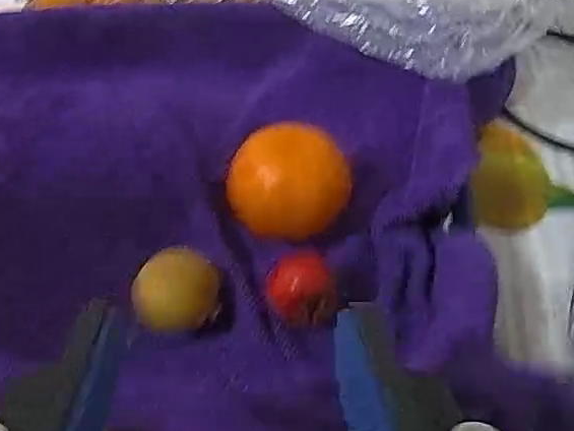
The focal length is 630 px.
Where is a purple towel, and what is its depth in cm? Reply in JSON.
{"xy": [101, 124], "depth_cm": 29.7}
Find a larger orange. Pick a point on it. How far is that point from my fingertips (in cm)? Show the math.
Where the fingertips would meet: at (232, 332), depth: about 12.9 cm
Larger orange: at (287, 175), depth: about 21.4 cm
Forward = object depth - fingertip depth = 21.4 - 12.9 = 8.5 cm
Right of the fingertips: about 1.9 cm
Down from the fingertips: about -3.1 cm
Total distance = sqrt(forward^2 + right^2 + down^2) = sqrt(8.5^2 + 1.9^2 + (-3.1)^2) = 9.2 cm
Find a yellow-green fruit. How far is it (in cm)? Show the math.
Location: (179, 285)
Edge pixels: (132, 289), (219, 289)
Apparent size = 219 - 132 = 87 px
Real size: about 2.8 cm
Depth = focal length * real size / apparent size = 630 * 2.8 / 87 = 20.3 cm
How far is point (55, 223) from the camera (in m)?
0.25
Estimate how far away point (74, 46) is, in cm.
32.5
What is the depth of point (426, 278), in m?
0.20
